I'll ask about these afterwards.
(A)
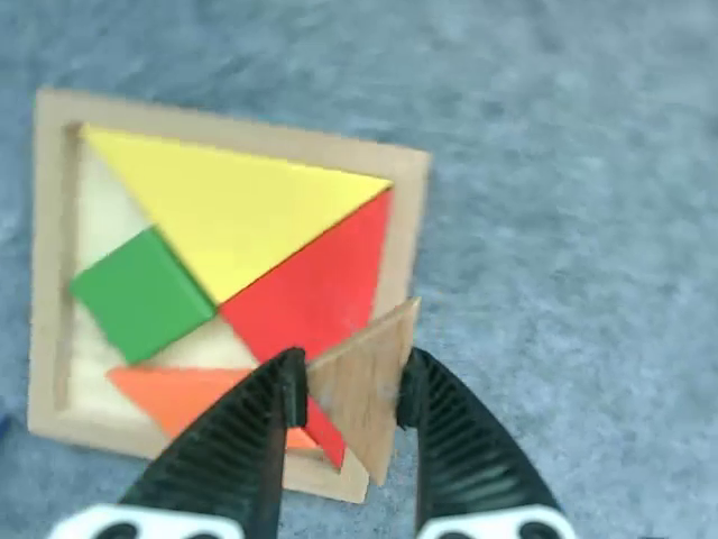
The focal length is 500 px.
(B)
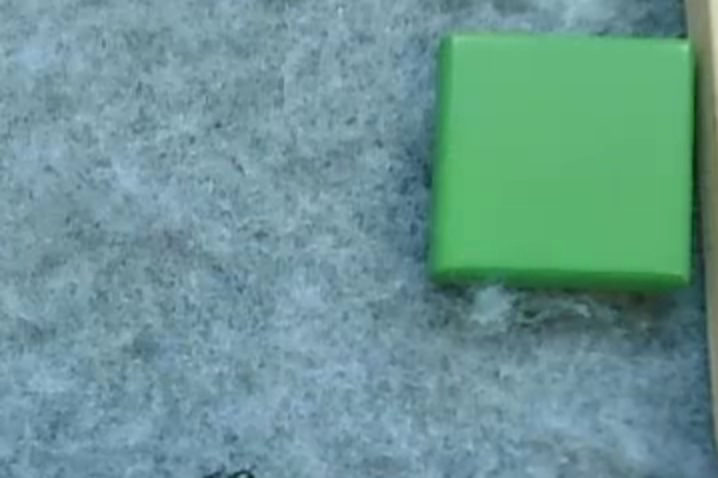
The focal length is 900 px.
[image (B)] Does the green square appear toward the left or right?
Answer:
right
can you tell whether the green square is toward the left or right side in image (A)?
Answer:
left
